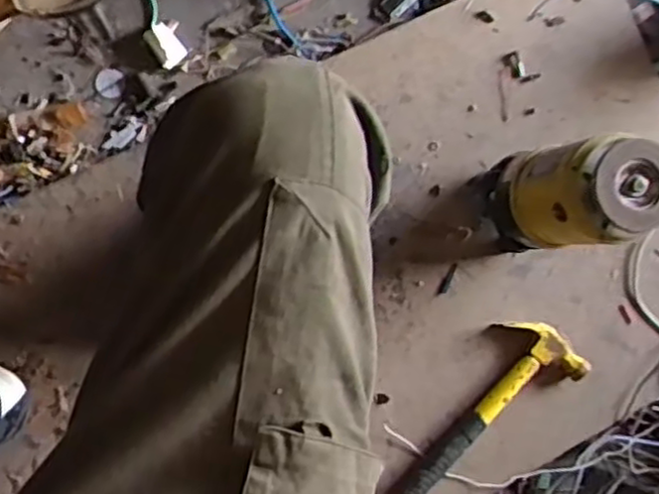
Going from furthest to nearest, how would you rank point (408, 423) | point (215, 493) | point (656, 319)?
point (656, 319), point (408, 423), point (215, 493)

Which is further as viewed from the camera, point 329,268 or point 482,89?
point 482,89

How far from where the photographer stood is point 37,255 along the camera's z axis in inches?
34.99

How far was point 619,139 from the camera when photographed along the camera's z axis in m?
0.740

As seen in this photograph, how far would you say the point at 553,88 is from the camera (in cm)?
101.3

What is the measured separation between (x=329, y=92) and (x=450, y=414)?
65.8cm

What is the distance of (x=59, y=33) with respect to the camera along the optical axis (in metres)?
0.916

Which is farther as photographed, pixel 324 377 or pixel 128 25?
pixel 128 25

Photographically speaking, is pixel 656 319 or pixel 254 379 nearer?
pixel 254 379

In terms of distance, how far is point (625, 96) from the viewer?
1.047 meters

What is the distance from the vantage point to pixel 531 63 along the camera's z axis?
3.316 ft

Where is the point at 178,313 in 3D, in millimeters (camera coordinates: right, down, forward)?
(-79, 35, 388)

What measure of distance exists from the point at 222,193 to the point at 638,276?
84.1 centimetres

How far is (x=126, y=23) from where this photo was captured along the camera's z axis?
929mm

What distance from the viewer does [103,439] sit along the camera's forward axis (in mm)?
390

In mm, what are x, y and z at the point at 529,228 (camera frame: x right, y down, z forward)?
(232, -21, 863)

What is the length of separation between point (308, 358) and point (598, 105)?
787mm

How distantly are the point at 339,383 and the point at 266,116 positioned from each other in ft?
0.488

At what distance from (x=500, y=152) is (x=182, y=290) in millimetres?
695

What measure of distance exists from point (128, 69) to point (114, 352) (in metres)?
0.608

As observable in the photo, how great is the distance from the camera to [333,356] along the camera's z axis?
39.8 centimetres

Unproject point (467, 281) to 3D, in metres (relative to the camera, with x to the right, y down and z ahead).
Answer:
(0.184, 0.046, 0.991)

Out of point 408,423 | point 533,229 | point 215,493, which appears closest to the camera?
point 215,493
